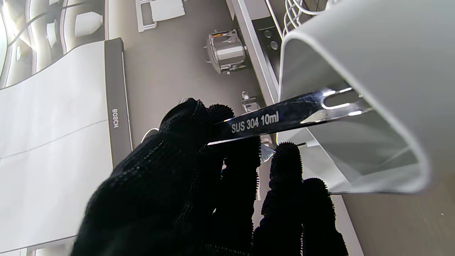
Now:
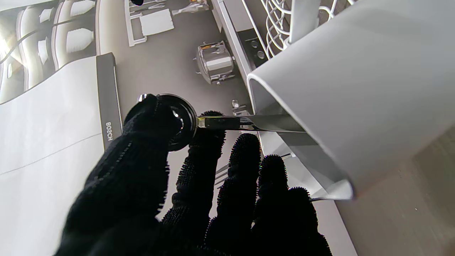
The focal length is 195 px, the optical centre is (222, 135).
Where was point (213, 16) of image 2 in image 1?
[226, 3]
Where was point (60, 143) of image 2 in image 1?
[66, 128]
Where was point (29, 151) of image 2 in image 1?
[36, 134]
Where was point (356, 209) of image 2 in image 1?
[369, 211]
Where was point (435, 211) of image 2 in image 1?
out of view
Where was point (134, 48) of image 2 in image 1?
[144, 34]
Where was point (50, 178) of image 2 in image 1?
[56, 162]
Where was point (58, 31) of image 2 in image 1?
[67, 14]
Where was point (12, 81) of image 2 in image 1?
[20, 64]
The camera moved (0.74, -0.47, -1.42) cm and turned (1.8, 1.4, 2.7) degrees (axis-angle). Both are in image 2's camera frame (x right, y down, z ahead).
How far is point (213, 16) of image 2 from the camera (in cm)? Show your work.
Same point in image 1: (226, 3)
Lens distortion: small
Without the rotation = (226, 3) rotated by (-1.8, -1.4, -2.7) degrees = (215, 12)
Parallax in y = 12 - 16 = -4 px, too small to triangulate
Depth by eye: about 60.8 cm
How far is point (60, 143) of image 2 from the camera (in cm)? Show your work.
Same point in image 1: (66, 128)
Lens distortion: small
Without the rotation = (66, 128) rotated by (-1.8, -1.4, -2.7) degrees = (58, 142)
Parallax in x = 58 - 60 = -2 px, too small to triangulate
Depth by eye: about 51.5 cm
